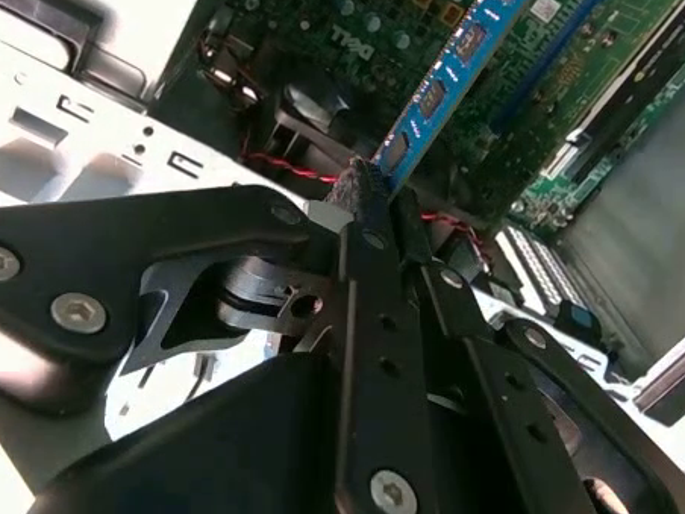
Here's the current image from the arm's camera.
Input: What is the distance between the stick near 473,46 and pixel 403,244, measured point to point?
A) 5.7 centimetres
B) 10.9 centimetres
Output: A
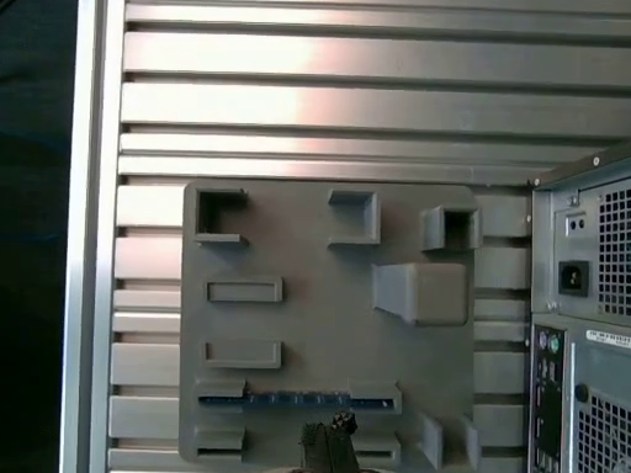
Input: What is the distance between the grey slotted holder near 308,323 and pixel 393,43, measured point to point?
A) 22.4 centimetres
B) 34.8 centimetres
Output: A
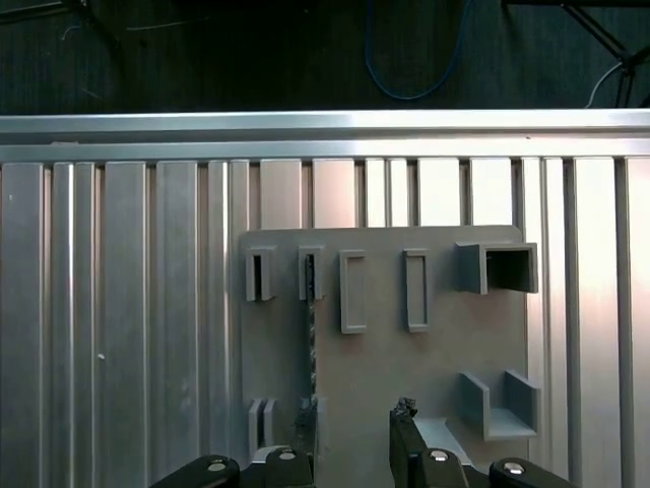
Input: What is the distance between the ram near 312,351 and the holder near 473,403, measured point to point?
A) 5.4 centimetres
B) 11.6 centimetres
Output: B
